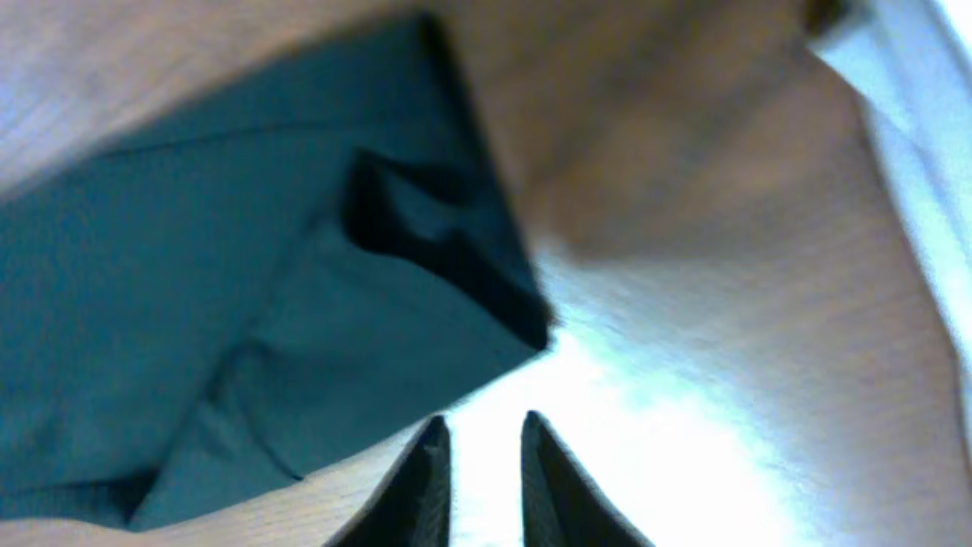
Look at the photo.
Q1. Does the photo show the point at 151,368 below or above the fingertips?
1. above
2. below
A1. 1. above

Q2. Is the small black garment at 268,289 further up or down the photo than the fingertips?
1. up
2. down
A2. 1. up

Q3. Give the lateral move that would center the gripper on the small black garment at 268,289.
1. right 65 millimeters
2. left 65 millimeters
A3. 2. left 65 millimeters

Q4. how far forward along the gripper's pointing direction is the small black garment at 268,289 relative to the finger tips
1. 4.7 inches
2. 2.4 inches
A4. 2. 2.4 inches

